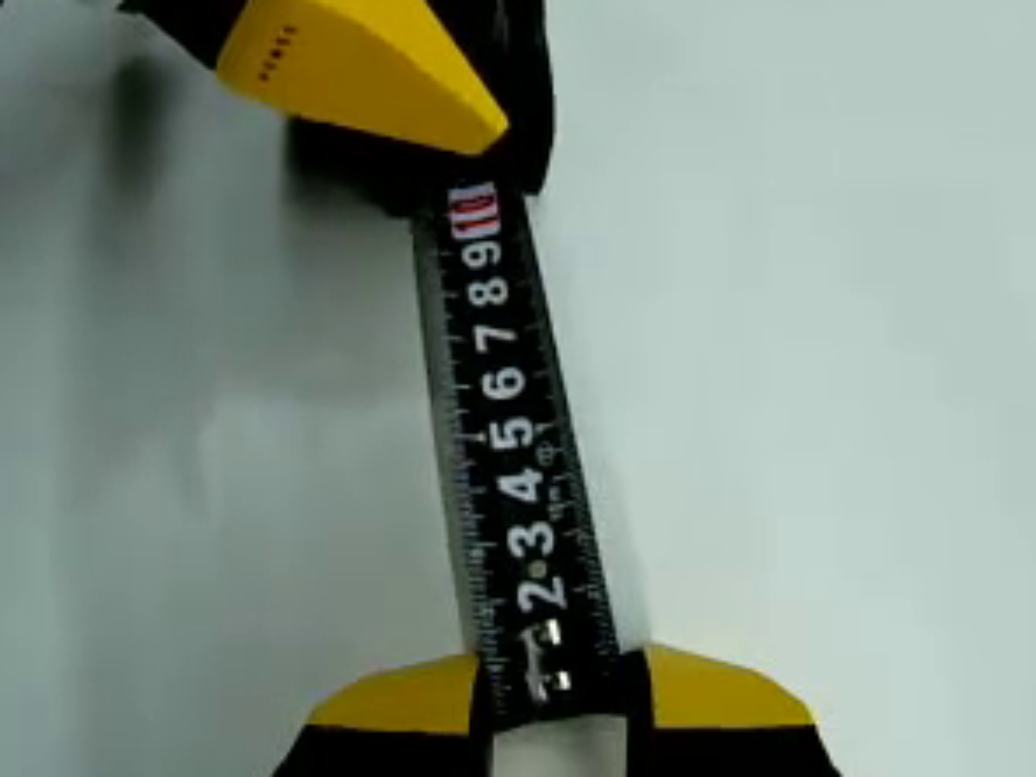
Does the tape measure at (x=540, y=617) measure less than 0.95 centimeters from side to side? No
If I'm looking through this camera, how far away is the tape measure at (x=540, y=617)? About 11.0 centimeters
